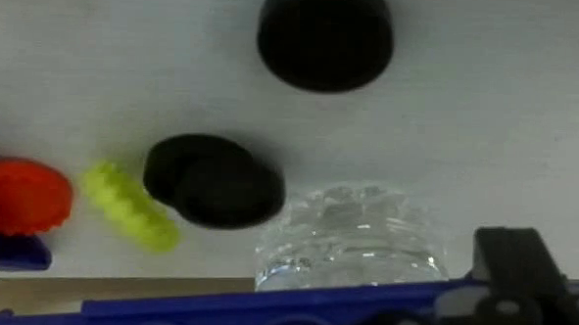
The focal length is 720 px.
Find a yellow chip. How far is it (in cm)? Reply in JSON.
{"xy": [131, 205], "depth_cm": 21.9}
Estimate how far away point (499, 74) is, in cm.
19.3
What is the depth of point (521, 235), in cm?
16.4
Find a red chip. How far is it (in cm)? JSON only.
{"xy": [10, 196], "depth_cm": 20.7}
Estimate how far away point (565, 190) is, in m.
0.244
